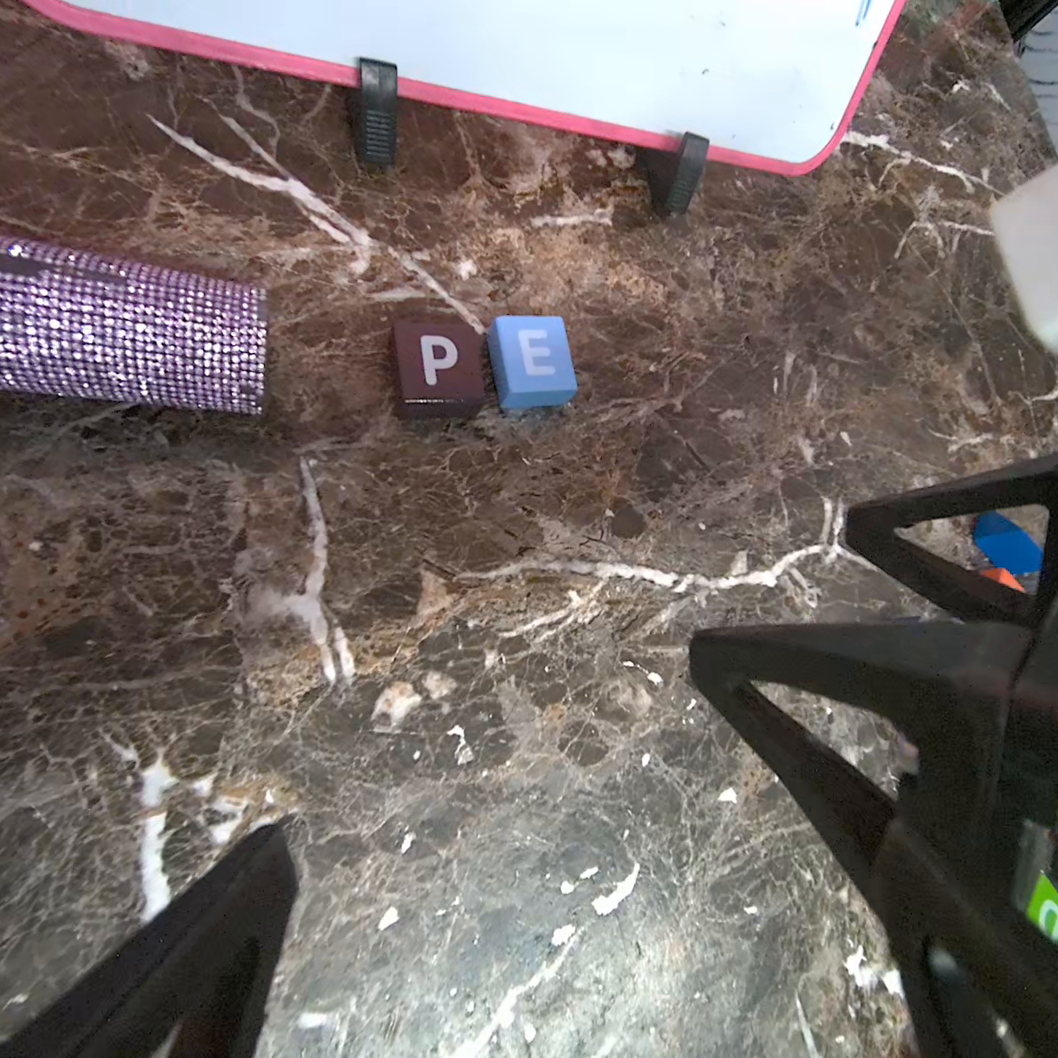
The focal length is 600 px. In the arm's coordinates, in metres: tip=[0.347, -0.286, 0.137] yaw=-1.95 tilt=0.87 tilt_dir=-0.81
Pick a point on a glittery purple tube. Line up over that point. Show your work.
Glittery purple tube: at (2, 313)
Going straight down, the gripper lands at: (427, 782)
Offset right in the image ≈ -0.118 m
Offset up in the image ≈ 0.108 m
Image right, in the arm's axes = (cos(yaw), sin(yaw)) = (cos(-1.95), sin(-1.95)) = (-0.370, -0.929)
Image up, in the arm's axes = (-sin(yaw), cos(yaw)) = (0.929, -0.370)
Move = offset right × image right + offset up × image up = -0.118 × (-0.370, -0.929) + 0.108 × (0.929, -0.370) = (0.144, 0.070) m
Target = tip + move = (0.347, -0.286) + (0.144, 0.070) = (0.491, -0.216) m
Distance to move = √(0.144² + 0.070²) = 0.160 m
Lined up already (within 0.02 m)? 0.160 ≥ 0.02, so no
